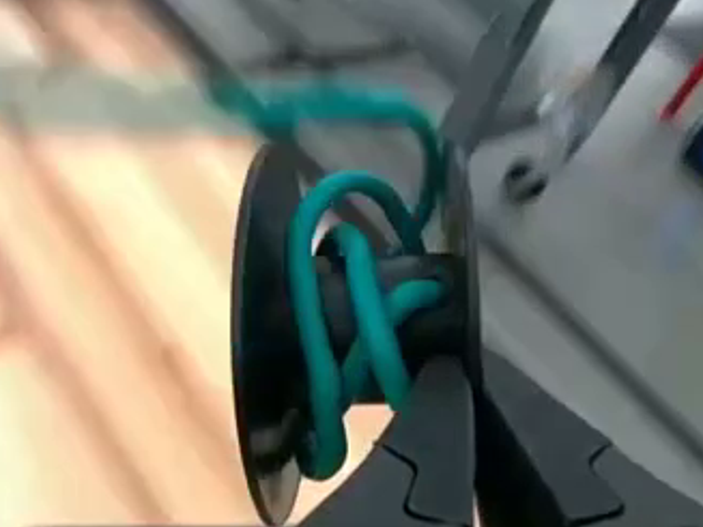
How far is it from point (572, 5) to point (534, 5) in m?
2.191

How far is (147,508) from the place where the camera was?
305 millimetres

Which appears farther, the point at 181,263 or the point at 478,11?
the point at 478,11

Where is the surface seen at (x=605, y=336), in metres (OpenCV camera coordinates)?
(0.654, 0.188, 1.734)

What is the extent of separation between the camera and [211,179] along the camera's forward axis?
0.461 metres

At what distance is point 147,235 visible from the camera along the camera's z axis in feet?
1.356

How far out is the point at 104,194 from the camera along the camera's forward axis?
42.4cm

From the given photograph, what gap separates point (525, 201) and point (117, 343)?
1.784 m

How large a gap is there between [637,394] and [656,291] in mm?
430

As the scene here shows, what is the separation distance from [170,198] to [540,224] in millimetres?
1662

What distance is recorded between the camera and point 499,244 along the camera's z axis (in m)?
1.840

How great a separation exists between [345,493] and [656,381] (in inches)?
71.32

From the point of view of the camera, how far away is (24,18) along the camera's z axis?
52.0cm

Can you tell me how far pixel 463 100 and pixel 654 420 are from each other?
35.01 inches

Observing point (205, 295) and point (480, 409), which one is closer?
point (480, 409)

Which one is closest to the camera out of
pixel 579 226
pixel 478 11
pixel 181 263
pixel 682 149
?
pixel 181 263

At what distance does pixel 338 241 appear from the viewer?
12.9cm

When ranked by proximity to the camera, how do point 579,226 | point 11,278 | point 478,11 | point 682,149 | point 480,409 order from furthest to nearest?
point 682,149 > point 579,226 > point 478,11 > point 11,278 > point 480,409

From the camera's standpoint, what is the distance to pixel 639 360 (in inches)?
67.52

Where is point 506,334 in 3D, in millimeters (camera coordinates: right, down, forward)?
(371, 169, 1629)

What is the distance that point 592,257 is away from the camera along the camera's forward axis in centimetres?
194.4

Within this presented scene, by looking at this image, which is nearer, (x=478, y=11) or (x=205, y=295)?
(x=205, y=295)

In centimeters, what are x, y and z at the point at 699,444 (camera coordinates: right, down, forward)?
(83.3, 43.1, 158.6)
